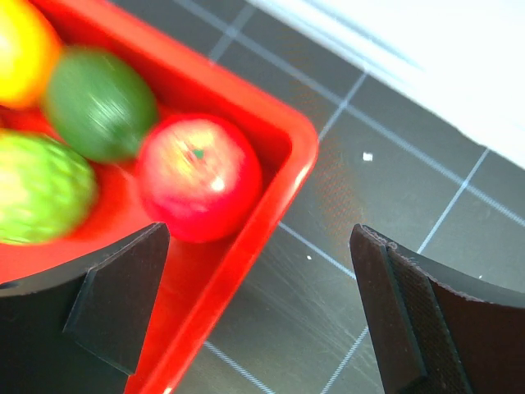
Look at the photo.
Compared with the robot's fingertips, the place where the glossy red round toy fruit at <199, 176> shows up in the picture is higher.
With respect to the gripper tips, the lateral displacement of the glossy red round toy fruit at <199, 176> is 3 centimeters left.
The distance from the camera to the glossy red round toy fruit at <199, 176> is 18 centimeters.
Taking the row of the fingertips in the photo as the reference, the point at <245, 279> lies below it.
